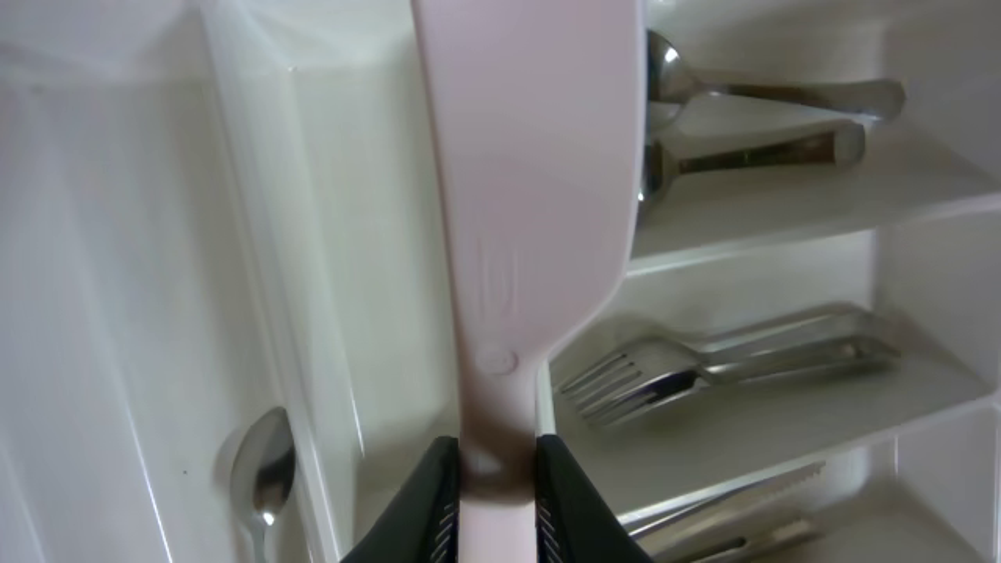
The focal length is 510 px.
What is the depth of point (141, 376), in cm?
18.8
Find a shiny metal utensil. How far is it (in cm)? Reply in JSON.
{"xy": [261, 476], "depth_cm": 19.9}
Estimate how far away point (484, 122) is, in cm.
7.9
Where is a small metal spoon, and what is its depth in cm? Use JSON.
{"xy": [832, 147], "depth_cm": 25.7}
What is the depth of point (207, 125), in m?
0.181
